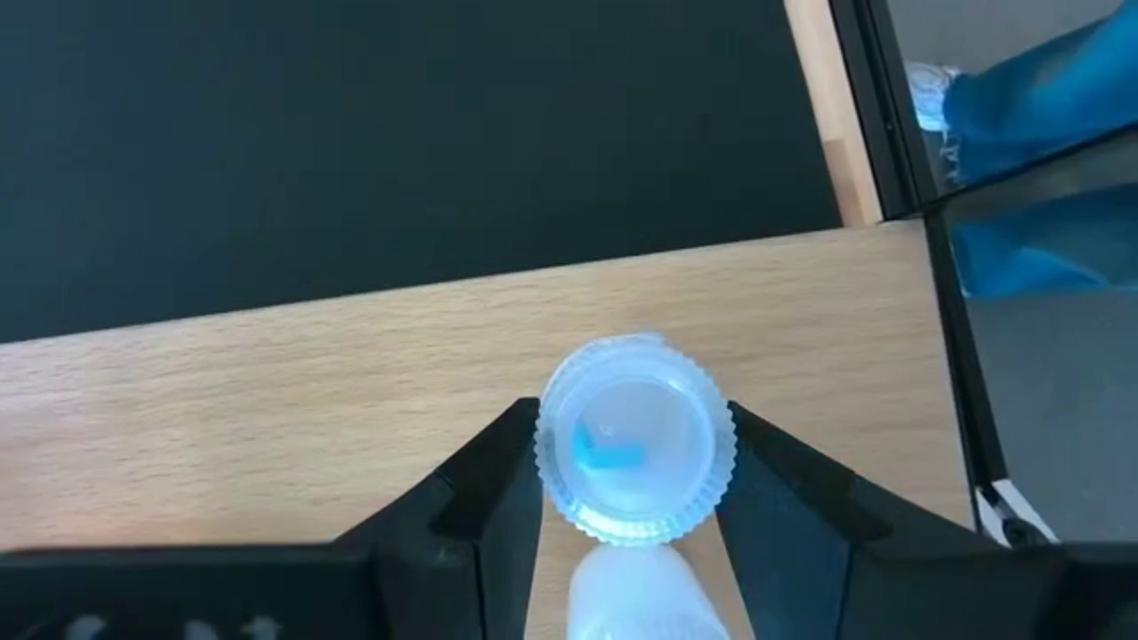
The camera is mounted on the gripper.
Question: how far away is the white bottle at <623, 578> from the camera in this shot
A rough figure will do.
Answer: 13 centimeters, roughly.

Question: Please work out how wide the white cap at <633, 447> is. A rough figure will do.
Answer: About 3 centimeters across.

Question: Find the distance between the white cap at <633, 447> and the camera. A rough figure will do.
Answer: Depth: 9 centimeters.

